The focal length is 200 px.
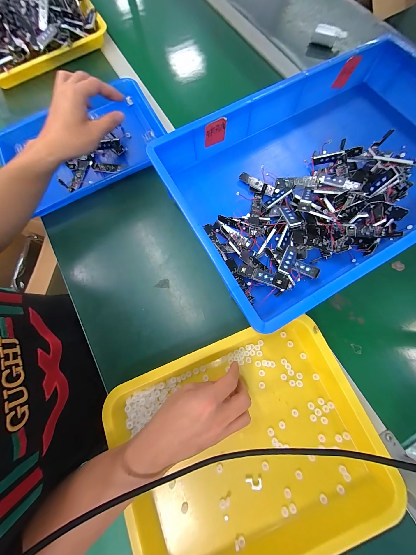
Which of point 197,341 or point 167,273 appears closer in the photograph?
point 197,341

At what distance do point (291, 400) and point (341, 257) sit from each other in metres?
0.243

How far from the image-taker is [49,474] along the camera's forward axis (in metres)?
0.271

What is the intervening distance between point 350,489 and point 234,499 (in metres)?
0.151

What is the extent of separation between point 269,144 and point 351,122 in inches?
7.12

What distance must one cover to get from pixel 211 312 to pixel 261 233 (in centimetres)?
15.8

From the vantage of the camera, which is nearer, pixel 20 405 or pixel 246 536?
pixel 20 405

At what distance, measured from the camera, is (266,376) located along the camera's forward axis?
0.300m

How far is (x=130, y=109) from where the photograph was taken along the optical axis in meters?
0.476

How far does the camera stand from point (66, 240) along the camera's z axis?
0.390 m

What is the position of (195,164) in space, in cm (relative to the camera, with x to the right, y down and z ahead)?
(-2.6, -23.3, 40.7)

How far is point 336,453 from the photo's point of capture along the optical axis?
20.1 cm

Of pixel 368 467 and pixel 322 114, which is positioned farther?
pixel 322 114

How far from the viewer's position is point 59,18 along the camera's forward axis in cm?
48.2

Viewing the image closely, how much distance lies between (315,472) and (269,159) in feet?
1.748

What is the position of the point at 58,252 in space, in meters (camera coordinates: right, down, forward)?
(-0.286, -0.047, 0.378)

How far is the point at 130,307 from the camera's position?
1.123ft

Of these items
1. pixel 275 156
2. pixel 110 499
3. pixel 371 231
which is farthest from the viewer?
pixel 275 156

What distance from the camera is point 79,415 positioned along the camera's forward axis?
31.3cm

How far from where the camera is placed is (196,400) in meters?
0.227

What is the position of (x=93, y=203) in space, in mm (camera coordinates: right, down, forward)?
(-233, -150, 404)

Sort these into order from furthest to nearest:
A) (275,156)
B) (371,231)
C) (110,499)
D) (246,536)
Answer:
(275,156) > (371,231) > (246,536) > (110,499)

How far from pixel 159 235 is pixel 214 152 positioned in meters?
0.211
